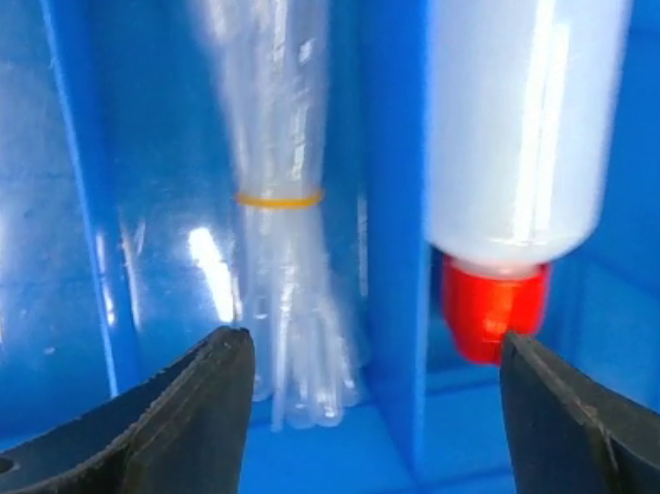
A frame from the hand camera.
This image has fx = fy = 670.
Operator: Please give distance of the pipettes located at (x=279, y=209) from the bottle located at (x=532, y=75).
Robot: 7.9 centimetres
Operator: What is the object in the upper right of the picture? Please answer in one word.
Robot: Bottle
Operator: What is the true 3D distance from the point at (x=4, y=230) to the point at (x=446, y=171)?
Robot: 13.5 centimetres
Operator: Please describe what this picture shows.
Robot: A blue compartmented container holds a bundle of clear, slender plastic items secured with a yellow-orange band and, in the compartment to the right, a translucent white bottle with a red cap, while two dark gripper fingers are visible at the bottom.
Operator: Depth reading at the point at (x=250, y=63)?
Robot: 17.8 centimetres
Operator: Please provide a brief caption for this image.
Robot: Banded clear plastic items and a bottle in a blue container
